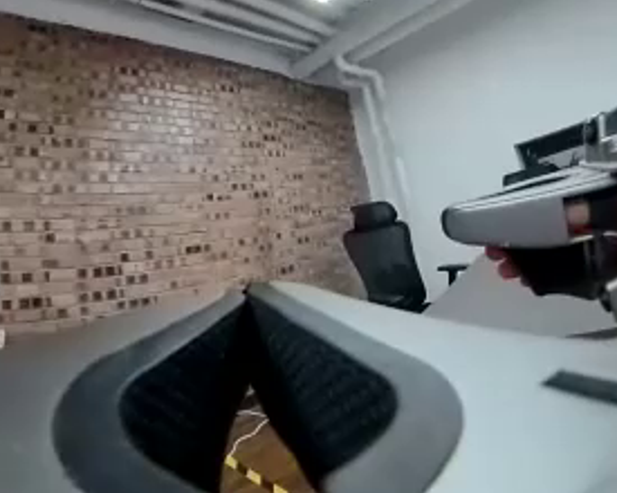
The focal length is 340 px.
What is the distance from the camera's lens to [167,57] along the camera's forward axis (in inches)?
67.66

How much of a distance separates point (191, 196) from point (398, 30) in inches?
74.35

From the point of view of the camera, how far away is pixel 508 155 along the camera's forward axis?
2.404 meters

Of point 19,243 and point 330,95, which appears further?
point 330,95

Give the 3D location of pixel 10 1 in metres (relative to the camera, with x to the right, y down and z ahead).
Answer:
(-1.511, -1.142, 0.966)

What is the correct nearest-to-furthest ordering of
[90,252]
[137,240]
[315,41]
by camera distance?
[90,252]
[137,240]
[315,41]

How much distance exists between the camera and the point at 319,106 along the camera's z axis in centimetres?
280.6

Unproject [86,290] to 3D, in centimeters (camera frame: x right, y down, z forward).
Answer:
(-100.5, 26.8, 142.6)

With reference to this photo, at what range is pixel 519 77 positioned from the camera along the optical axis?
2.175m

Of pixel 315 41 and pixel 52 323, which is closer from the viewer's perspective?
pixel 52 323

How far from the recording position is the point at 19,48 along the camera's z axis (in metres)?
1.065

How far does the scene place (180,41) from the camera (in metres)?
1.778

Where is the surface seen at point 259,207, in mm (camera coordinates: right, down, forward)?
(-319, -251, 2238)

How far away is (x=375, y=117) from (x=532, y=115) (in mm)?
1234

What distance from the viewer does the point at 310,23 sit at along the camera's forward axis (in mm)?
2069

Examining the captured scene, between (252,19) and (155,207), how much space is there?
1.381 meters

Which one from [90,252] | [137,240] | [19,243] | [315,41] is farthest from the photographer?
[315,41]

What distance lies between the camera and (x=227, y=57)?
2066mm

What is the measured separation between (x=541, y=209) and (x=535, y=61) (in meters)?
2.741

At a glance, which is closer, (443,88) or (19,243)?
(19,243)

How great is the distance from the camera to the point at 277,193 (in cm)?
235.7

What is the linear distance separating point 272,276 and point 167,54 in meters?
1.600

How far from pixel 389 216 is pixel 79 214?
1812mm
